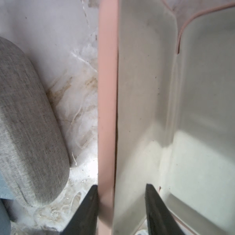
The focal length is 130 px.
The grey cloth case at (8, 113) is located 11 centimeters from the end effector's fingertips.
The cream tray at (232, 102) lies roughly 11 centimeters from the fingertips.
